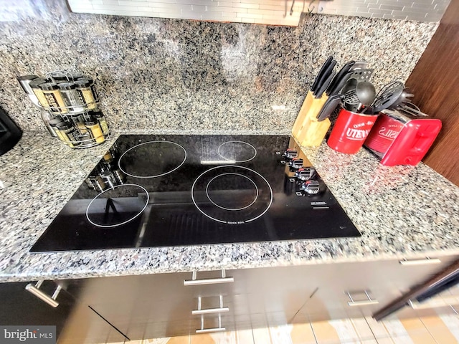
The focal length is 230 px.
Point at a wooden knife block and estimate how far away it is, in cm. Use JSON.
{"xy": [310, 122], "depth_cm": 76.6}
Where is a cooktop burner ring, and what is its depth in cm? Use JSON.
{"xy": [242, 211], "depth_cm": 58.4}
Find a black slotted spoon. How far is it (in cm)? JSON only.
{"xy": [387, 96], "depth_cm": 71.0}
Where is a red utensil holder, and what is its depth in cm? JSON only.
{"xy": [350, 131], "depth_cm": 73.3}
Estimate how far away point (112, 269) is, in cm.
46.3
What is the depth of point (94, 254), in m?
0.481
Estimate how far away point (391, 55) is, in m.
0.758
